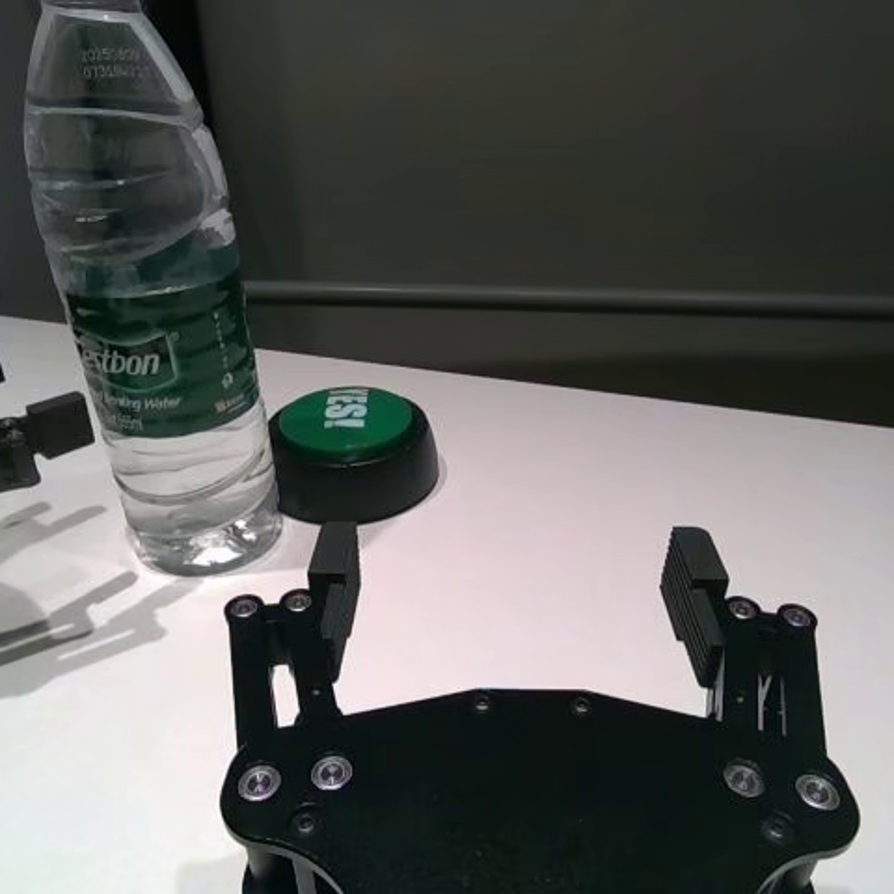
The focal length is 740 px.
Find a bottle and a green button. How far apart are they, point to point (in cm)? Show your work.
Bottle: at (121, 159), depth ≈ 22.6 cm
Green button: at (338, 423), depth ≈ 35.1 cm
Gap in the image plane ≈ 9.0 cm
Depth gap = 35.1 − 22.6 = 12.5 cm
Total distance = √(gap in the image plane² + depth gap²) = √(9.0² + 12.5²) = 15.4 cm
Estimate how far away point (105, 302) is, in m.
0.243
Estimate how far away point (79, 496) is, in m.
0.362
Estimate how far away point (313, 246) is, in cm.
95.7
